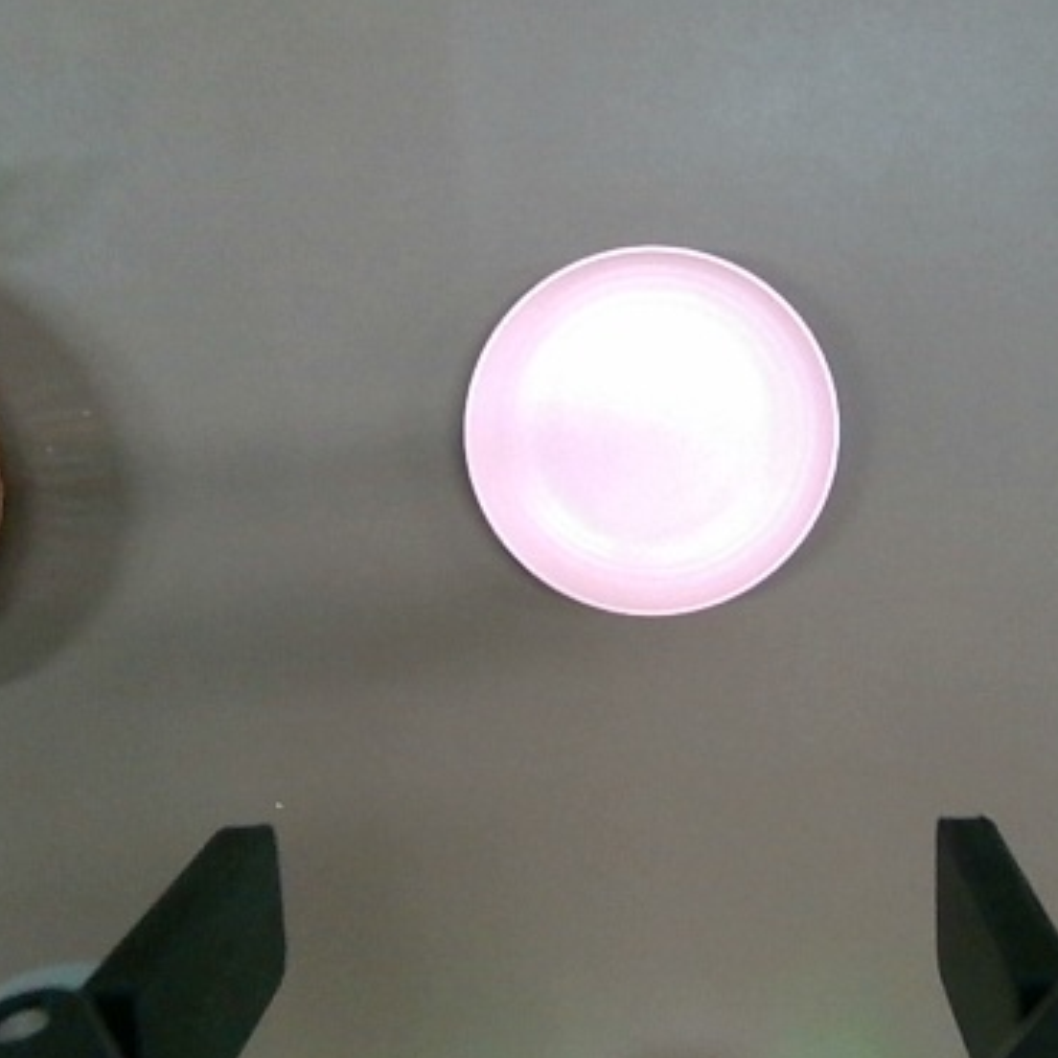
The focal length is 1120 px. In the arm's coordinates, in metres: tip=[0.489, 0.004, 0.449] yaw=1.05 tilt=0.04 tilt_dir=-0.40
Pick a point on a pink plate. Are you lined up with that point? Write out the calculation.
Pink plate: at (651, 435)
Going straight down, the gripper lands at: (650, 421)
Error right in the picture ≈ 0.000 m
Error up in the picture ≈ -0.008 m
Picture right, in the arm's axes = (cos(yaw), sin(yaw)) = (cos(1.05), sin(1.05)) = (0.498, 0.867)
Picture up, in the arm's axes = (-sin(yaw), cos(yaw)) = (-0.867, 0.498)
Move = error right * picture right + error up * picture up = 0.000 * (0.498, 0.867) + (-0.008) * (-0.867, 0.498) = (0.007, -0.004) m
Goal = tip + move = (0.489, 0.004) + (0.007, -0.004) = (0.496, 0.000) m
Length of the move = sqrt(0.007^2 + (-0.004)^2) = 0.008 m
Lined up (within 0.02 m)? 0.008 < 0.02, so yes
